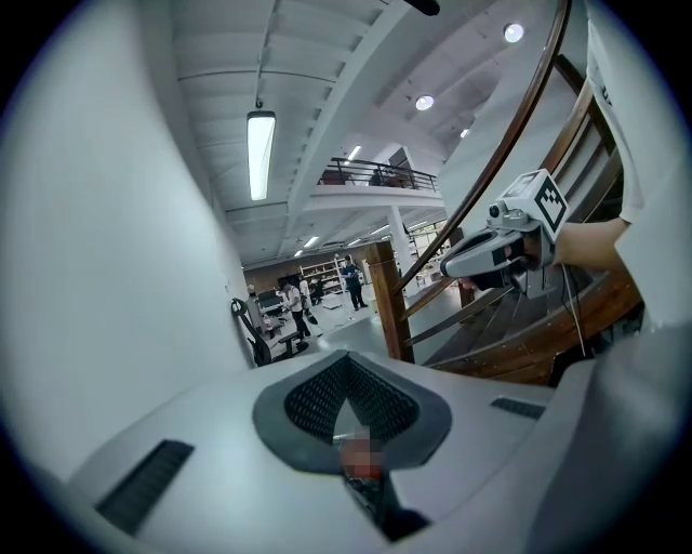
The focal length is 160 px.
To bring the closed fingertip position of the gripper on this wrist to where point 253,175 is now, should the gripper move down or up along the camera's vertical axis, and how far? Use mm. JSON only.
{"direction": "up", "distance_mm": 976}

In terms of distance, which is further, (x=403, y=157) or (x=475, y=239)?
(x=403, y=157)

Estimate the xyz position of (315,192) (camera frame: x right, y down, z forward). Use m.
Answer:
(-0.577, -1.555, 2.866)

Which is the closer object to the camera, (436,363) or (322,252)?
(436,363)

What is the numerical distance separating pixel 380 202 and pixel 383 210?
1.907 ft

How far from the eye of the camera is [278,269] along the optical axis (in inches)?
220.33

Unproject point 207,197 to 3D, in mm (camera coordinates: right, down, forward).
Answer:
(-1420, -788, 1282)

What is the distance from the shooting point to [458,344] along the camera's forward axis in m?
1.184

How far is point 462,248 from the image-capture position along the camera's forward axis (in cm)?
19.7

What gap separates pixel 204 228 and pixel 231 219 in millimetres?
1517

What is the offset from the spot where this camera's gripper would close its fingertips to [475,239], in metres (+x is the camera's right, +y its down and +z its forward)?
(0.178, -0.103, 0.086)

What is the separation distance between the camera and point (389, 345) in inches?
50.88

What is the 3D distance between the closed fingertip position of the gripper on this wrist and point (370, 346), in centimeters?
239.3

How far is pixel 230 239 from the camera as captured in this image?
2.578 meters

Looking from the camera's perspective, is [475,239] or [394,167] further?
[394,167]

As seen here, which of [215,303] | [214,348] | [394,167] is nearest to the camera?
[214,348]

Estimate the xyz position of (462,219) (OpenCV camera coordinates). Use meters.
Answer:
(0.548, -0.260, 0.653)

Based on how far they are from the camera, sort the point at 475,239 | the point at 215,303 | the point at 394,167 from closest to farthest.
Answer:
the point at 475,239 → the point at 215,303 → the point at 394,167

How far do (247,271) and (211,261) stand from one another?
4718 mm

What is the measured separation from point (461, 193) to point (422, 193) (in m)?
3.286

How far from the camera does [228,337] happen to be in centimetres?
114.1

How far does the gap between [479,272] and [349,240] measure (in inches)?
216.91

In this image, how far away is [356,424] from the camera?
3.287ft

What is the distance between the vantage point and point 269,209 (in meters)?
2.680

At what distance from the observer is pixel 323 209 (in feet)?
10.065

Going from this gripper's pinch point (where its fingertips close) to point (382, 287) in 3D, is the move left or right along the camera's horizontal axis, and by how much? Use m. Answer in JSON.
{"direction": "right", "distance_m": 0.264}

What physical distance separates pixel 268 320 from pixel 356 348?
1.300 meters
